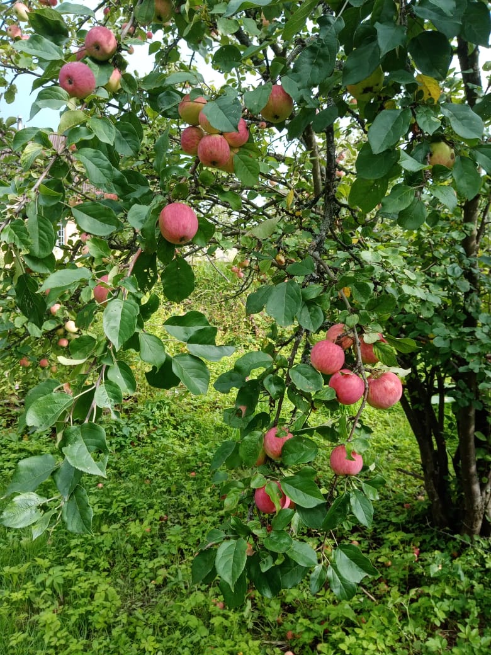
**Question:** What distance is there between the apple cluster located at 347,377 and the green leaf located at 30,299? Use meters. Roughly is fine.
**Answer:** 0.56 meters

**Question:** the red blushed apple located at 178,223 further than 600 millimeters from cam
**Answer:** yes

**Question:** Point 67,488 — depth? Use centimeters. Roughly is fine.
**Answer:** 79 centimeters

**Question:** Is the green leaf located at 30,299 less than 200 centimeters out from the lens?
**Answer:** yes

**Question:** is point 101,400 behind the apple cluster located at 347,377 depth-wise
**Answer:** no

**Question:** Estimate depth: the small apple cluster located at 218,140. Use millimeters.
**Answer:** 1013 millimeters

